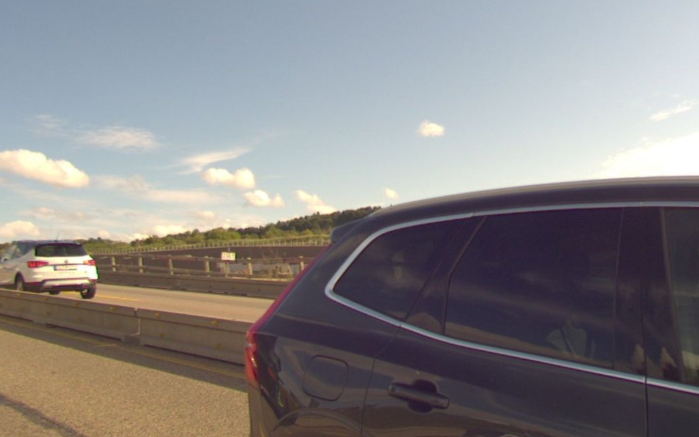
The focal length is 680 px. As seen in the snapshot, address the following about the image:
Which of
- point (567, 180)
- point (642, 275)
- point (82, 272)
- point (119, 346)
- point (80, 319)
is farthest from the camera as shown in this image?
point (82, 272)

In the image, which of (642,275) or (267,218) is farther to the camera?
(267,218)

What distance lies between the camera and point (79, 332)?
11.8 m

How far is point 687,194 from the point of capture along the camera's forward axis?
2763mm

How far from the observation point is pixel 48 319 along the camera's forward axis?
1304 cm

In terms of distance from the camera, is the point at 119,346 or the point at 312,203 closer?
the point at 312,203

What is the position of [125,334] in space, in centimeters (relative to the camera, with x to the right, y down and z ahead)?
(-319, 164, 1048)

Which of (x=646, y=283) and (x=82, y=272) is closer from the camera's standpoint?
(x=646, y=283)

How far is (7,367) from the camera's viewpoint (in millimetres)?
8705

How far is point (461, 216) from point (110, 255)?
1662cm

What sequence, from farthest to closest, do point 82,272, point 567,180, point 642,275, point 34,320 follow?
point 82,272 > point 34,320 > point 642,275 > point 567,180

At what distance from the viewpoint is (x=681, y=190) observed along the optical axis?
260cm

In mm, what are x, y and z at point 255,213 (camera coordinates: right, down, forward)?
(-397, -22, 3079)

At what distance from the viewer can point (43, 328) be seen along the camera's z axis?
42.2 ft

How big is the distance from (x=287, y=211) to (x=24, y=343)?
8.97m

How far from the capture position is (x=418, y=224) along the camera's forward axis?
7.74ft

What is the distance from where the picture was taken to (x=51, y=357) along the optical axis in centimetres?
938

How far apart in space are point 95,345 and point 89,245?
770 centimetres

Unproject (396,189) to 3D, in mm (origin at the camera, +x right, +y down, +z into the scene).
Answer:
(185, -108, 2575)

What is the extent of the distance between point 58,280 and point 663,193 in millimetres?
15991

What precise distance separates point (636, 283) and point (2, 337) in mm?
11359

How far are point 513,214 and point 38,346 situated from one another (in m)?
9.82

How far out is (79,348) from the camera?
33.0 feet
